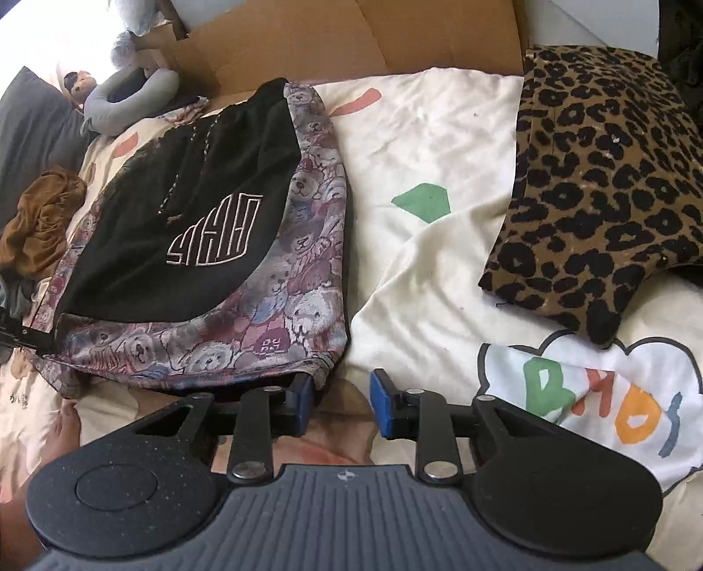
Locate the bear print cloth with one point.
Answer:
[286, 316]

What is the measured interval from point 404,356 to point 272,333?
8.8 centimetres

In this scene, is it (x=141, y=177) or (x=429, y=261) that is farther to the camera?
(x=141, y=177)

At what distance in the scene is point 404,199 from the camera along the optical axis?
10.48 inches

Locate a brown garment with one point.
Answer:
[39, 219]

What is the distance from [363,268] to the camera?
0.239 m

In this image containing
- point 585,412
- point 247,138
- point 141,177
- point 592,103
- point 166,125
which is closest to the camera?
point 585,412

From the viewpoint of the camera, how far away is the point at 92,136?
0.620 m

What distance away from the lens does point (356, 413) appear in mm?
181

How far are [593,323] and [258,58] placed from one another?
776 mm

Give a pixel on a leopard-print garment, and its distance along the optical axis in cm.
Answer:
(602, 188), 16.5 cm

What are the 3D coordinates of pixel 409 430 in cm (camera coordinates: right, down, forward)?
(1.8, 3.9, 9.2)

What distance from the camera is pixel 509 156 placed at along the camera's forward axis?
9.77 inches

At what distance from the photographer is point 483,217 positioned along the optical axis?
223mm

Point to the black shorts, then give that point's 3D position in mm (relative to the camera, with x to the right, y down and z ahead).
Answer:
(189, 211), at (-177, -98, 324)

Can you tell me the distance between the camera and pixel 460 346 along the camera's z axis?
0.565 ft

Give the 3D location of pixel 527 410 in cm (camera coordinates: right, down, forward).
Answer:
(9.1, 5.6, 14.1)

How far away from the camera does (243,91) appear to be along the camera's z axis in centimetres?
68.1

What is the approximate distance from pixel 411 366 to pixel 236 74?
823 millimetres

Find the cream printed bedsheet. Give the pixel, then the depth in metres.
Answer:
(431, 145), 0.297 metres

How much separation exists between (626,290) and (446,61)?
0.436 meters
